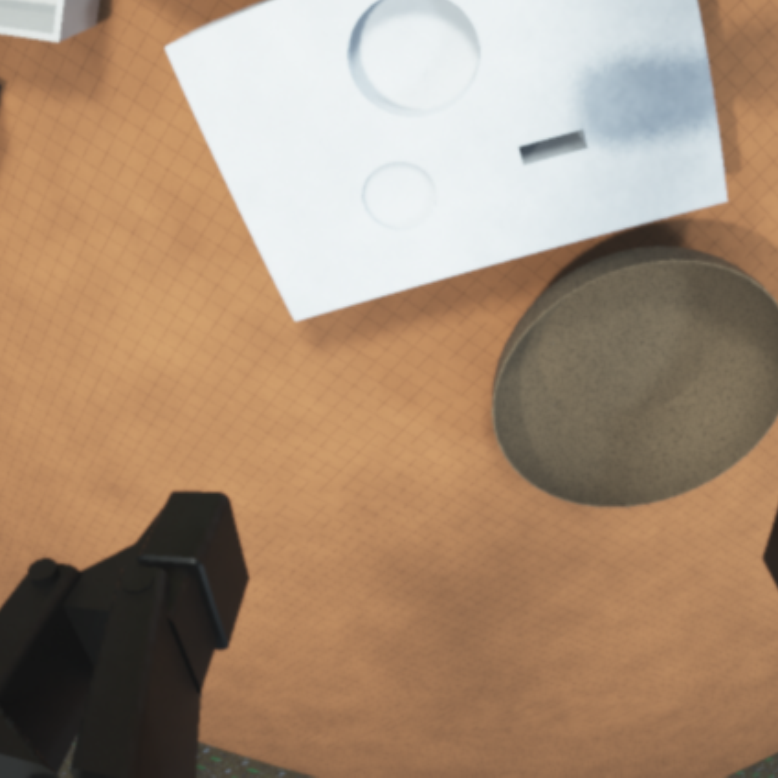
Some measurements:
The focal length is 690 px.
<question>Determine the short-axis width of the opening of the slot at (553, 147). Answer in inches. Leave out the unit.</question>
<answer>0.4</answer>
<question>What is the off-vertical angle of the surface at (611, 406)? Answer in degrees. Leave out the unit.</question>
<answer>90</answer>
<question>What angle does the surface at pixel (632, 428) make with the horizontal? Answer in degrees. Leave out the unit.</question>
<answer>38</answer>
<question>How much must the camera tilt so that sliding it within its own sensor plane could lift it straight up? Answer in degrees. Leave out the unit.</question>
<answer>51</answer>
